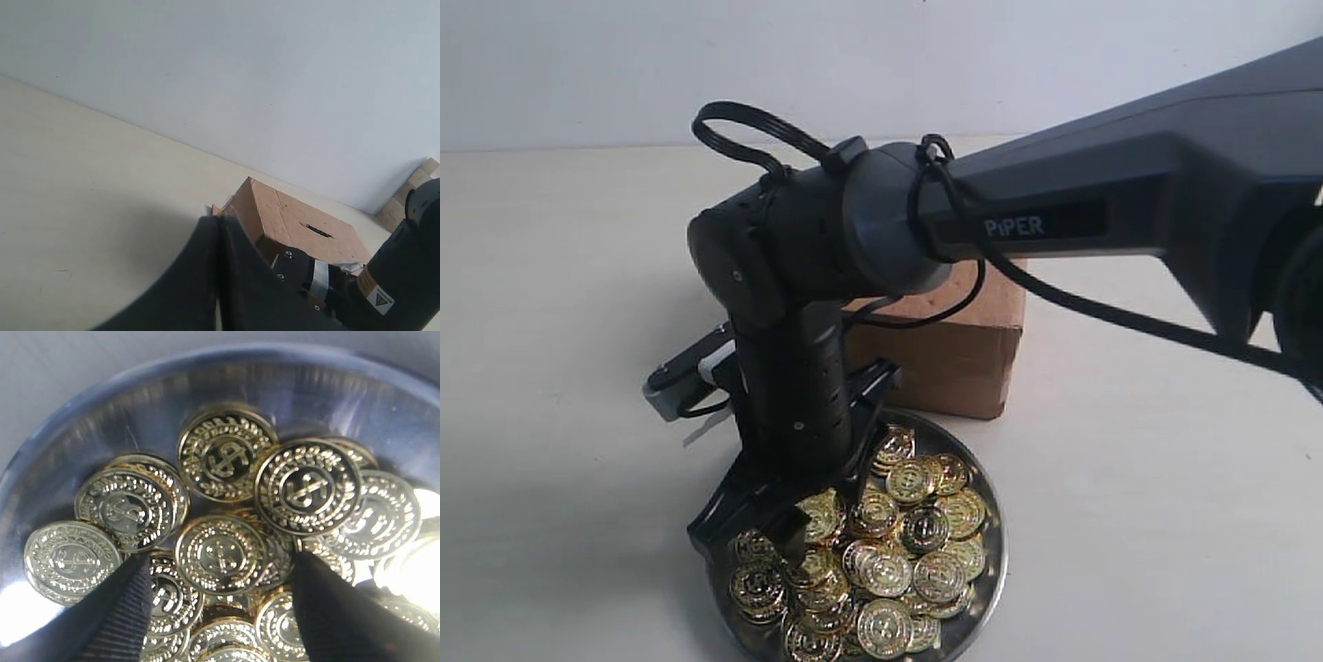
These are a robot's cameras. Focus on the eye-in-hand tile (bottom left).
To line up on the plate @ (75, 441), the camera view shows the gripper should go up.
The lateral move that lines the hand up with the plate @ (75, 441) is 0.05 meters left.
